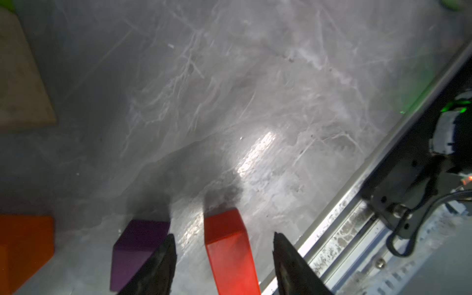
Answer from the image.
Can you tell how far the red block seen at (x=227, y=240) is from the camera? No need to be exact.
Roughly 11 cm.
